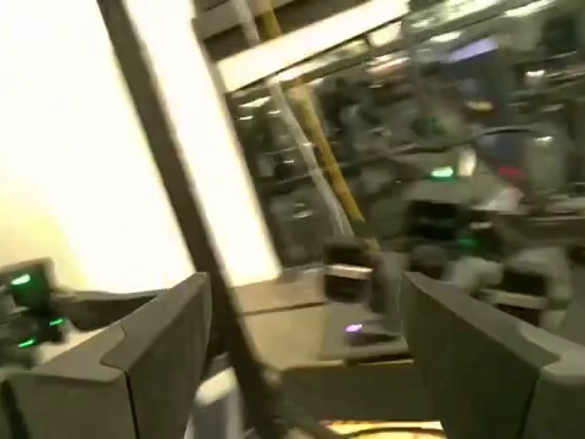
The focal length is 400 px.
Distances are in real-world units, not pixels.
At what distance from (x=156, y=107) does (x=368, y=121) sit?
122.85 inches

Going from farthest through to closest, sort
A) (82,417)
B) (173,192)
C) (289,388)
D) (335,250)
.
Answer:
1. (289,388)
2. (173,192)
3. (335,250)
4. (82,417)

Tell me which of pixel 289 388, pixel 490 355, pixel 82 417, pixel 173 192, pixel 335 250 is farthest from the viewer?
pixel 289 388

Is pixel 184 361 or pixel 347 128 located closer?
pixel 184 361

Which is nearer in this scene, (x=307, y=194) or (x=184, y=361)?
(x=184, y=361)

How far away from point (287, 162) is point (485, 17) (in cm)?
191.8

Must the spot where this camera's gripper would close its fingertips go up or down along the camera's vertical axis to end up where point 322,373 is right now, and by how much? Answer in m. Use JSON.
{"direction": "down", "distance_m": 0.349}

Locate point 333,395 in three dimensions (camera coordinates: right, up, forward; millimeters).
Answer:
(88, -386, 870)

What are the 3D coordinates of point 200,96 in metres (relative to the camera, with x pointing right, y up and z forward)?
(-0.747, 0.990, 3.162)

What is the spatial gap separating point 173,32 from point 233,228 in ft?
5.360

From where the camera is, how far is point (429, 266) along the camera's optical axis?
333mm

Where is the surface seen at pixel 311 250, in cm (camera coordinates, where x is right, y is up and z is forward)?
(17.2, -29.3, 375.0)

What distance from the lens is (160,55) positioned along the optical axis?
2.985m

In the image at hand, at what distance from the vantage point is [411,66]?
3.261 m

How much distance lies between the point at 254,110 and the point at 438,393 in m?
3.474

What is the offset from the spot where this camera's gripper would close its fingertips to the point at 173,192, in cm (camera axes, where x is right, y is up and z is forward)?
(-15.9, 5.4, 39.6)

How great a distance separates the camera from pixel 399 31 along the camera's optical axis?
3.192 meters

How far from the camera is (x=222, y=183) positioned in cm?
330.9

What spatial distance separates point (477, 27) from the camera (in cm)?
315.6

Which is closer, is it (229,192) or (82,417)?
(82,417)

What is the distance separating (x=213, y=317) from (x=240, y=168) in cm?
290.8

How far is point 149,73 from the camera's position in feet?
1.562

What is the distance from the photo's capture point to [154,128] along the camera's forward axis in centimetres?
48.7

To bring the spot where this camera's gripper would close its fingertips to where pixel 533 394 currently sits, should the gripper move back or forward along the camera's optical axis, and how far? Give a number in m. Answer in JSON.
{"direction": "back", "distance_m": 0.049}

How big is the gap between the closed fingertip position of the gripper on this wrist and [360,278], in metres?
0.258

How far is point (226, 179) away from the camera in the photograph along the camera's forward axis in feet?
10.904

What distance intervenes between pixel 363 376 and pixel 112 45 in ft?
2.640
